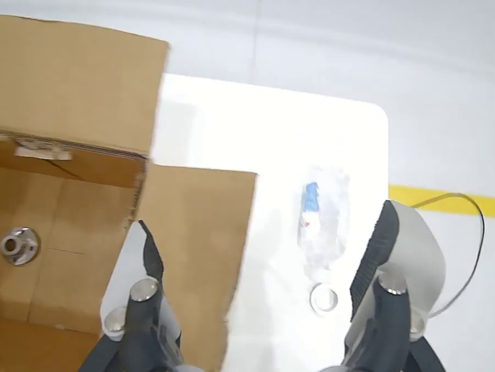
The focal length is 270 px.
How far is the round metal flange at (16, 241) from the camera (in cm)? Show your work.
Actual size ≈ 5.0 cm
Endpoints: (9, 232), (31, 259)
Size in pixels = √((31 - 9)² + (259 - 232)²) = 35 px
Depth = focal length · actual size / size in pixels = 270 · 5.0 / 35 = 38.6 cm
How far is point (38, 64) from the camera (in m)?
0.255
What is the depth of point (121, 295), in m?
0.089
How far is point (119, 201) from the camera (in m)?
0.408
